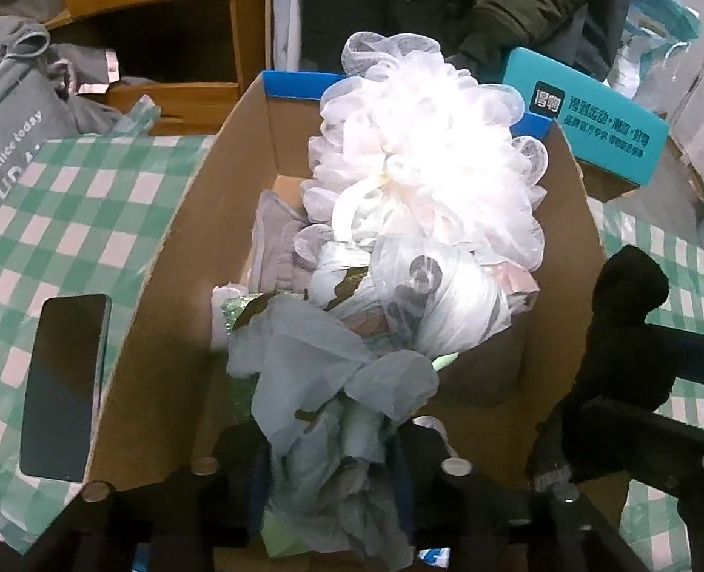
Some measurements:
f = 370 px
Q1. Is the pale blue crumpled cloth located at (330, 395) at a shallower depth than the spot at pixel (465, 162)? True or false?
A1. true

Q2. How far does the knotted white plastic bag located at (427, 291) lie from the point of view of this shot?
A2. 105 millimetres

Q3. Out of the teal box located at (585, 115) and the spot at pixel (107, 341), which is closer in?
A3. the spot at pixel (107, 341)

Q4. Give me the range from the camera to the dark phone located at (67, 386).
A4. 217 millimetres

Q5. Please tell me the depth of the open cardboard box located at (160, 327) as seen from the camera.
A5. 163 millimetres

